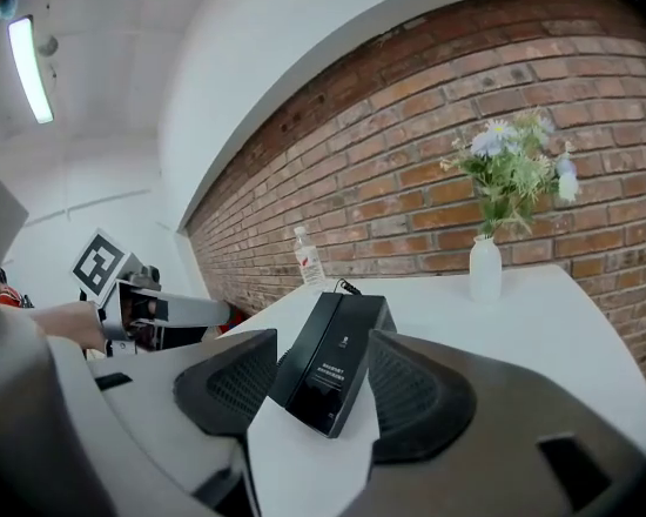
Give me the depth of the telephone @ (335, 358). Measure in millimetres.
Answer: 217 mm
Okay, the spot at (329, 361) versus the spot at (240, 293): which one's closer to the camera?
Answer: The spot at (329, 361)
is the spot at (230, 156) further away than 1200 mm from cam
Answer: No
In terms of distance from the camera, by what margin does the spot at (449, 259) exceed the spot at (475, 304)? Measure in millimetres.
Answer: 124 mm
Out of the spot at (153, 214) and the spot at (300, 106), which one is the farther away?
Answer: The spot at (153, 214)
